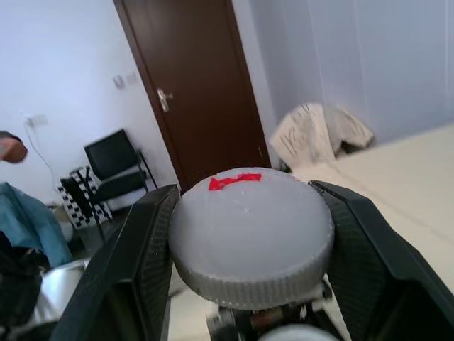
Question: Could you tell me the width of the grey lid at (251, 241)? No need to be exact. Tell me briefly.
Answer: The grey lid at (251, 241): about 5 cm.

Question: Find the distance between the grey lid at (251, 241) and the camera. No need to be exact. Tell me briefly.
Answer: Roughly 8 cm.

